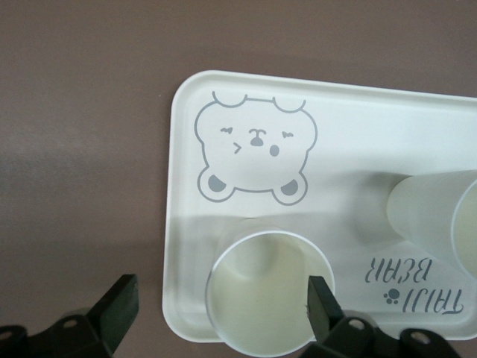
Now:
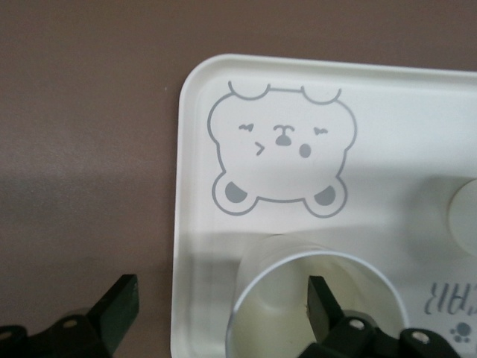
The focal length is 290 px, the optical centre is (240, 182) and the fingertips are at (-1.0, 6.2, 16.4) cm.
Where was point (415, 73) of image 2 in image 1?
[365, 90]
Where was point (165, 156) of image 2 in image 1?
[158, 152]
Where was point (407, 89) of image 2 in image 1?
[359, 102]
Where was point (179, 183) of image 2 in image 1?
[171, 175]
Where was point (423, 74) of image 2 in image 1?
[371, 92]
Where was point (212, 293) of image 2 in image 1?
[196, 265]
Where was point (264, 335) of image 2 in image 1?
[236, 297]
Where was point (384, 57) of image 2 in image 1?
[342, 74]
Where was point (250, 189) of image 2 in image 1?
[229, 181]
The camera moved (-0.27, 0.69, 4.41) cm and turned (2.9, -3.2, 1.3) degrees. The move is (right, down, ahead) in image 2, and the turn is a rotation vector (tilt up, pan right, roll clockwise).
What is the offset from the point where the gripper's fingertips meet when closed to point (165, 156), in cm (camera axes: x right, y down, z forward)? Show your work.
In image 1: (158, 152)
Lens distortion: small
Corrected for the turn = (158, 152) rotated by (-2.9, 3.2, -1.3) degrees = (175, 169)
Parallax in y = 169 − 156 = 13 px
Pixels from centre = 169 − 182 = -13 px
Depth = (focal length × move down − pixels from centre × move ahead) / parallax = (290 × 0.69 − (-13) × 4.41) / 13 = (200.1 − (-57.33)) / 13 = 257.43 / 13 = 19.8 cm
Right of the camera = (x − centre x) × depth / focal length = (165 − 240) × 19.8 / 290 = -5.1 cm
Down from the camera = (y − centre y) × depth / focal length = (156 − 182) × 19.8 / 290 = -1.8 cm
Offset = (right, down, depth) − fingertips = (-5.1, -1.8, 19.8) − (-1.0, 6.2, 16.4) = (-4.1, -8.0, 3.4) cm
Is that point where the fingertips would close? no
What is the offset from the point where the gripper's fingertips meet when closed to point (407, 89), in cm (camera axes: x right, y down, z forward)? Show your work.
In image 1: (359, 102)
Lens distortion: small
Corrected for the turn = (359, 102) rotated by (-2.9, 3.2, -1.3) degrees = (375, 113)
Parallax in x = 375 − 407 = -32 px
Pixels from centre = 375 − 240 = 135 px
Depth = (focal length × move right − pixels from centre × move ahead) / parallax = (290 × (-0.27) − 135 × 4.41) / (-32) = (-78.3 − 595.35) / (-32) = -673.65 / (-32) = 21.1 cm
Right of the camera = (x − centre x) × depth / focal length = (407 − 240) × 21.1 / 290 = 12.2 cm
Down from the camera = (y − centre y) × depth / focal length = (89 − 182) × 21.1 / 290 = -6.8 cm
Offset = (right, down, depth) − fingertips = (12.2, -6.8, 21.1) − (-1.0, 6.2, 16.4) = (13.2, -13.0, 4.7) cm
Is that point where the fingertips would close? no
